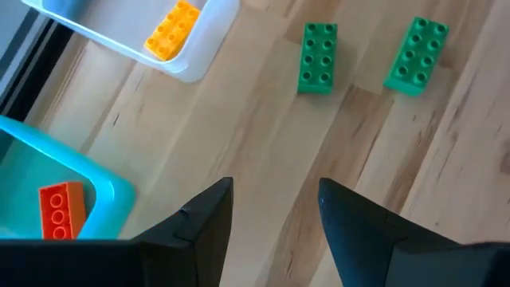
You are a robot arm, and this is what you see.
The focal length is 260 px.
**Which way should the camera pan to bring the yellow block at (172, 29) to the middle of the frame: right or left?**
left

**If a push sent the red block at (60, 210) sliding toward the yellow block at (172, 29), which direction would it head from the camera's viewpoint, left or right?**
right

